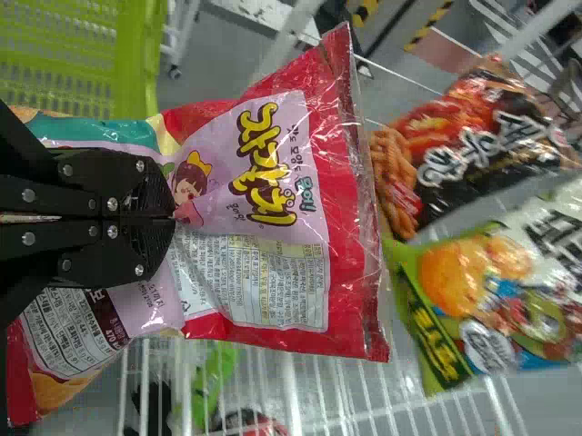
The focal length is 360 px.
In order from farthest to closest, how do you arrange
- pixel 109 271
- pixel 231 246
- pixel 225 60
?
1. pixel 225 60
2. pixel 231 246
3. pixel 109 271

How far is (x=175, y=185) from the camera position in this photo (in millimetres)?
185

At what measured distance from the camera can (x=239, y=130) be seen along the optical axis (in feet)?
0.587

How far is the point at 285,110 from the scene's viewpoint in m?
0.173

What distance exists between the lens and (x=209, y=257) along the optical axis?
0.567 feet

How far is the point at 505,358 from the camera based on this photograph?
0.310 m

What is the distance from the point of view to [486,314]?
322mm

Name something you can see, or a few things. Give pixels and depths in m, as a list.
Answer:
- Jagalchi bag [350, 272]: 0.155 m

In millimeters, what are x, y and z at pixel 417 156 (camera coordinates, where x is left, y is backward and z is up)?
(-140, -408, 68)

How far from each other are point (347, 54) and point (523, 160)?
29.0cm

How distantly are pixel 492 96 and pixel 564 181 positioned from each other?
114 millimetres

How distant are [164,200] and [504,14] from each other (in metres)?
7.311

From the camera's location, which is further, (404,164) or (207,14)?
(207,14)

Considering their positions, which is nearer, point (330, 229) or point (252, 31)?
point (330, 229)

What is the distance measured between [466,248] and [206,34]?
2055 millimetres

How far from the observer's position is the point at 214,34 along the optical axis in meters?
2.016

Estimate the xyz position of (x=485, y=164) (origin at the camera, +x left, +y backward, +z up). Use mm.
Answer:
(-203, -381, 55)

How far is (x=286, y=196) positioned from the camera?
0.527 feet
